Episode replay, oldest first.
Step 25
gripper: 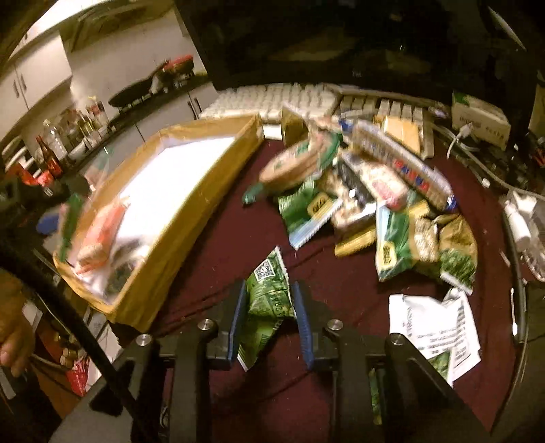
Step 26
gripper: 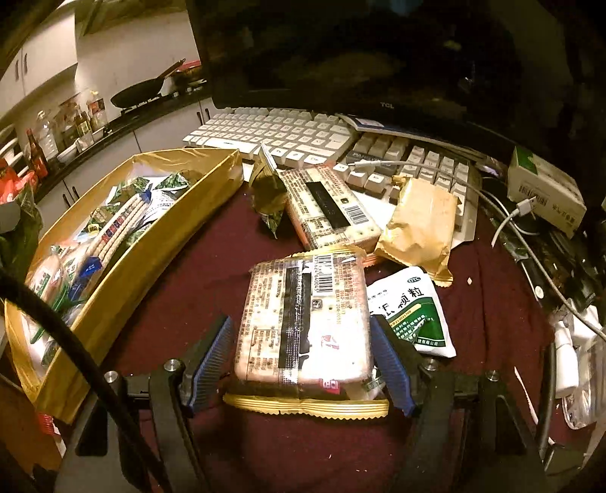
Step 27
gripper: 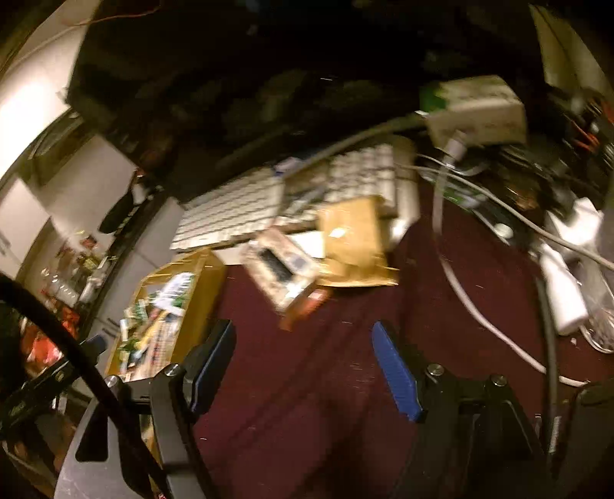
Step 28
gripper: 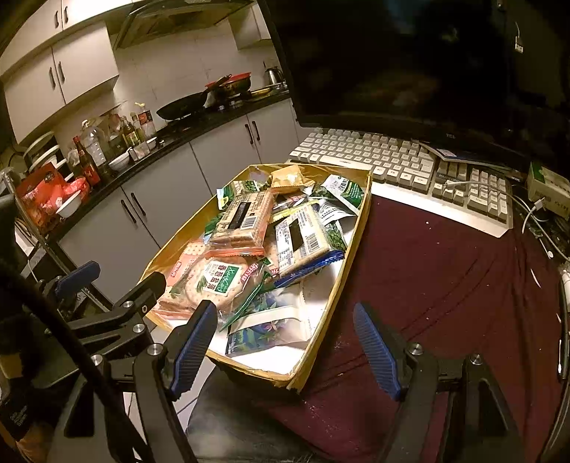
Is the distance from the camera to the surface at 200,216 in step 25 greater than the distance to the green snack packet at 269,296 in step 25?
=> Yep
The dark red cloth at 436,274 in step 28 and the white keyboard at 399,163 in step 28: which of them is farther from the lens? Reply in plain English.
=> Farther: the white keyboard
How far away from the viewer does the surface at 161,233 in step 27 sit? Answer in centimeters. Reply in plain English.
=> That's 103.2 centimetres.
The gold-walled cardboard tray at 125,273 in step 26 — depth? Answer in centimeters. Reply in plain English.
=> Maybe 13.0 centimetres.
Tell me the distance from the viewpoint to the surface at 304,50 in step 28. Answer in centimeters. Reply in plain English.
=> That's 36.6 centimetres.
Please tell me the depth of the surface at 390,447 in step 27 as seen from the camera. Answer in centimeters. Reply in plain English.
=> 10.2 centimetres.
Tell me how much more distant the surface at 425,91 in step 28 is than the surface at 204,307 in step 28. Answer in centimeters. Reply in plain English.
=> Just about 18.8 centimetres.
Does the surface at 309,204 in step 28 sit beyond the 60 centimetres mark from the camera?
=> Nope
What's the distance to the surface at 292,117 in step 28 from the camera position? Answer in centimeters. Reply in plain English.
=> It's 139.6 centimetres away.
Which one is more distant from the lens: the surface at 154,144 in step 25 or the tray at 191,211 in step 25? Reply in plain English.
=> The surface at 154,144 in step 25 is further away.
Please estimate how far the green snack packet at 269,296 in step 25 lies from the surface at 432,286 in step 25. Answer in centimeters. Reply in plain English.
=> roughly 11.0 centimetres
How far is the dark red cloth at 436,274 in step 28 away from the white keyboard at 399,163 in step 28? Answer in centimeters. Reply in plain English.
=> Just about 21.7 centimetres.
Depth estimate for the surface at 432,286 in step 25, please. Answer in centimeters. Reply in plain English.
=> The camera is 10.8 centimetres from the surface at 432,286 in step 25.
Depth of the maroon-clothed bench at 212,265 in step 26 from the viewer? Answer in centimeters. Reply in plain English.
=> I'd say 17.5 centimetres.
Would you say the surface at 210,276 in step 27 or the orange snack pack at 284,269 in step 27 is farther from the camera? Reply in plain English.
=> That's the surface at 210,276 in step 27.
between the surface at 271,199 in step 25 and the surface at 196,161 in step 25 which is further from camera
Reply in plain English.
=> The surface at 196,161 in step 25, it's more distant.
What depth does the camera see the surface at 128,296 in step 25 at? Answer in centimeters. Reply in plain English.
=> That's 11.5 centimetres.
